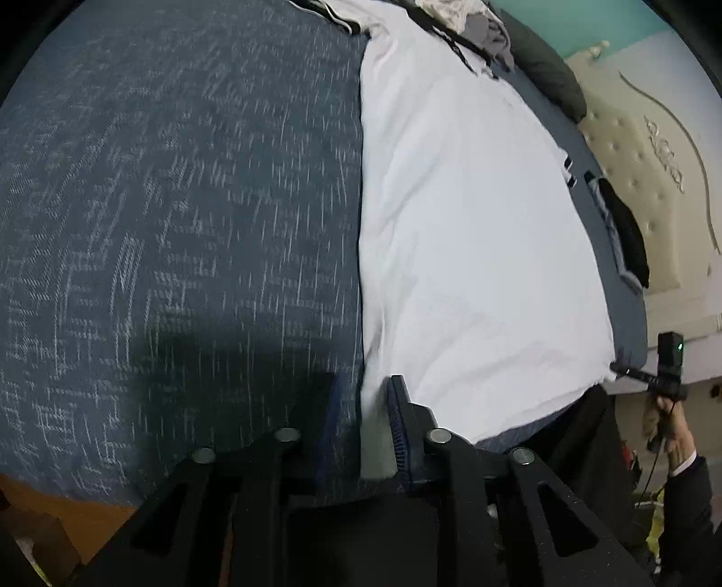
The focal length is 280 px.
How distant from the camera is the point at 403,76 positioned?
0.215m

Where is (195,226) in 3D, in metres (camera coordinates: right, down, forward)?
(-0.074, -0.037, 0.108)

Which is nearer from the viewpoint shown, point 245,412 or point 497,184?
point 245,412

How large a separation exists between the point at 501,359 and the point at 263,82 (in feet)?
0.862

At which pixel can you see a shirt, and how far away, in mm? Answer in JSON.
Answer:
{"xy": [474, 235], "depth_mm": 194}

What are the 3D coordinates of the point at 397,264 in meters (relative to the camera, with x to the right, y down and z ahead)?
(0.022, -0.024, 0.153)

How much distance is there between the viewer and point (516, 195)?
9.95 inches

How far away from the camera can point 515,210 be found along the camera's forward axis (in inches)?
9.49

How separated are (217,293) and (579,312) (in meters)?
0.389

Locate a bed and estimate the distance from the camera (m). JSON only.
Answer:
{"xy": [180, 203], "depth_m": 0.106}

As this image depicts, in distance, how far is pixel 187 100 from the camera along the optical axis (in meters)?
0.113

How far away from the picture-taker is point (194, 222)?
0.354ft

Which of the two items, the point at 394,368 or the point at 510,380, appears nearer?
the point at 394,368

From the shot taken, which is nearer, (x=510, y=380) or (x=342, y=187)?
(x=342, y=187)

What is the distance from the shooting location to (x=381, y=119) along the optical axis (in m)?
0.179

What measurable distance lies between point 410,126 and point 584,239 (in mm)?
403

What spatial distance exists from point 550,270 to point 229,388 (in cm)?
31.3

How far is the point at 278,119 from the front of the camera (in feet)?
0.461

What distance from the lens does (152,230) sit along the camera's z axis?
0.098 m
